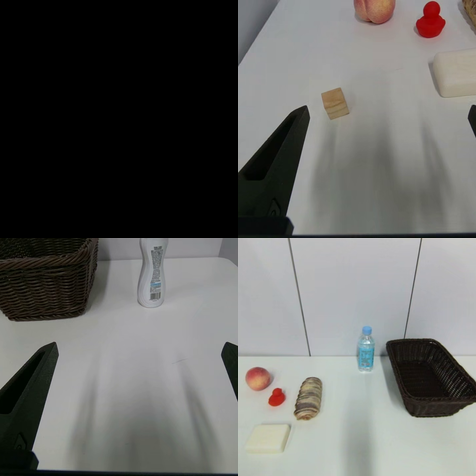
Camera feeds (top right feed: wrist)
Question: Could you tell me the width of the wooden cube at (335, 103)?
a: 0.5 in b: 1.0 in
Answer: b: 1.0 in

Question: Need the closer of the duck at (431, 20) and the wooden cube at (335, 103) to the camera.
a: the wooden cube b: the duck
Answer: a: the wooden cube

